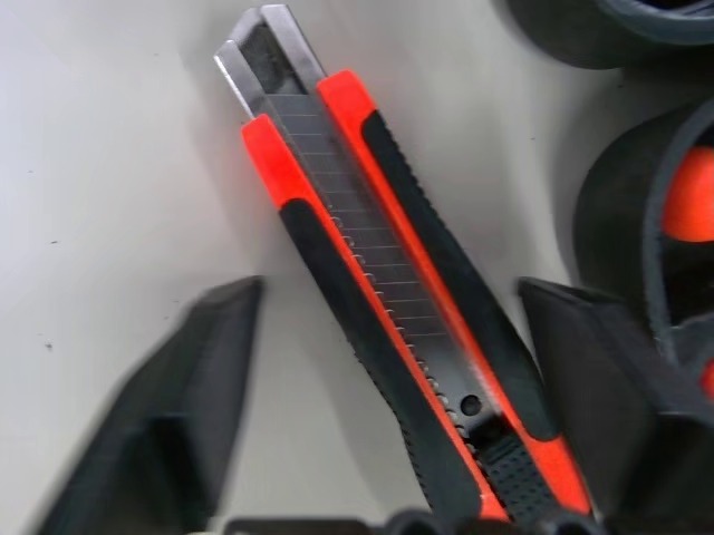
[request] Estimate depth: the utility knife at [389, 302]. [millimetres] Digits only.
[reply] 95
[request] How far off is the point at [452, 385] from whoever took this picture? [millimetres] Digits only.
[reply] 97
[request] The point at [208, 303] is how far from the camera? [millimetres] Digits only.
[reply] 85
